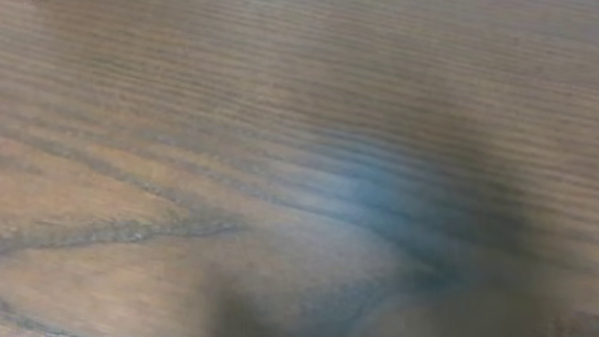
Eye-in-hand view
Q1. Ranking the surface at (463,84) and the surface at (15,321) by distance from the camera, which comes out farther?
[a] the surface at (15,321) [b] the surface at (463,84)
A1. [b]

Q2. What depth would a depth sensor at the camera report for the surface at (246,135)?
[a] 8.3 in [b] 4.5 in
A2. [a]

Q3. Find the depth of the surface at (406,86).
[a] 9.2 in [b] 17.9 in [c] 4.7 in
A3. [a]

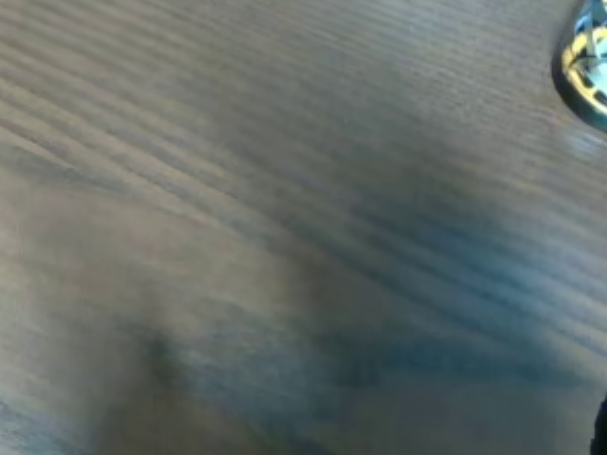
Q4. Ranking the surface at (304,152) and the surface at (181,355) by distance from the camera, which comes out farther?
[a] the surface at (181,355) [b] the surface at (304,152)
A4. [b]

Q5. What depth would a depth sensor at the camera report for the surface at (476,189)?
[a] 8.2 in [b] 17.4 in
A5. [a]

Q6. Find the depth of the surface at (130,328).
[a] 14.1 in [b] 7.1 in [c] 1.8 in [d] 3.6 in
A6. [b]

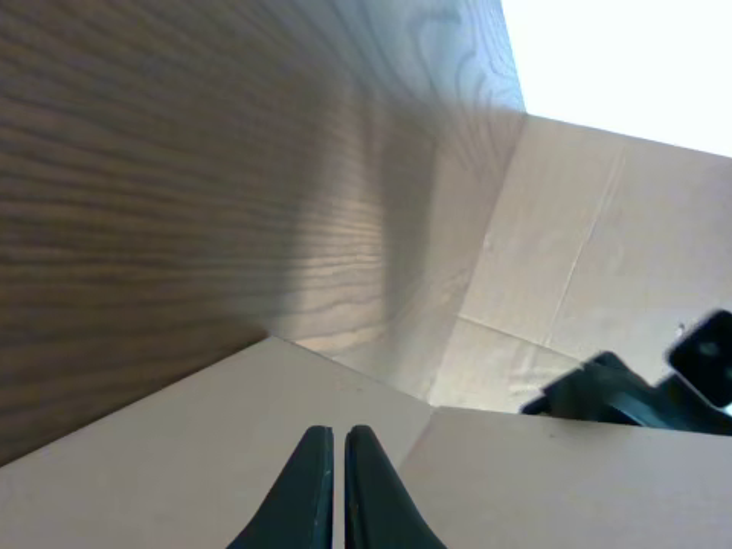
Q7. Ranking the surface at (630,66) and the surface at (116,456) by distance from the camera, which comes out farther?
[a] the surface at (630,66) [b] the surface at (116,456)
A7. [a]

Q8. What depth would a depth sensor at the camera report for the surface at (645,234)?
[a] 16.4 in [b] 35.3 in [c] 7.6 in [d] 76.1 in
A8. [b]

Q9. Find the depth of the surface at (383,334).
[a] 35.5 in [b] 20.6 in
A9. [b]

